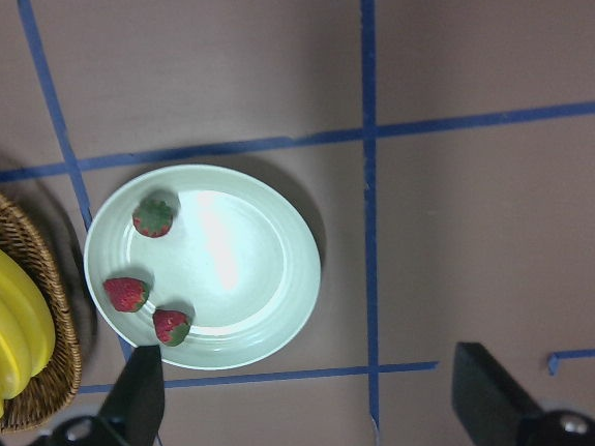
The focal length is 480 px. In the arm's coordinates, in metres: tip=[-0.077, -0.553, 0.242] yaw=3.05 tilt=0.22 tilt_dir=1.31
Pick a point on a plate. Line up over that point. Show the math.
Plate: at (235, 265)
Going straight down, the gripper lands at: (303, 160)
Offset right in the picture: about -0.059 m
Offset up in the picture: about -0.092 m
Picture right, in the arm's axes = (cos(yaw), sin(yaw)) = (cos(3.05), sin(3.05)) = (-0.996, 0.091)
Picture up, in the arm's axes = (-sin(yaw), cos(yaw)) = (-0.091, -0.996)
Move = offset right * picture right + offset up * picture up = -0.059 * (-0.996, 0.091) + (-0.092) * (-0.091, -0.996) = (0.067, 0.086) m
Target = tip + move = (-0.077, -0.553) + (0.067, 0.086) = (-0.010, -0.467) m
Length of the move = sqrt(0.067^2 + 0.086^2) = 0.109 m
Lined up already (within 0.02 m)? 0.109 >= 0.02, so no
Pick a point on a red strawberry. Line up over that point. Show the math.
Red strawberry: at (126, 292)
Going straight down, the gripper lands at: (303, 160)
Offset right in the picture: about -0.149 m
Offset up in the picture: about -0.106 m
Picture right, in the arm's axes = (cos(yaw), sin(yaw)) = (cos(3.05), sin(3.05)) = (-0.996, 0.091)
Picture up, in the arm's axes = (-sin(yaw), cos(yaw)) = (-0.091, -0.996)
Move = offset right * picture right + offset up * picture up = -0.149 * (-0.996, 0.091) + (-0.106) * (-0.091, -0.996) = (0.158, 0.092) m
Target = tip + move = (-0.077, -0.553) + (0.158, 0.092) = (0.081, -0.461) m
Length of the move = sqrt(0.158^2 + 0.092^2) = 0.183 m
Lined up already (within 0.02 m)? 0.183 >= 0.02, so no
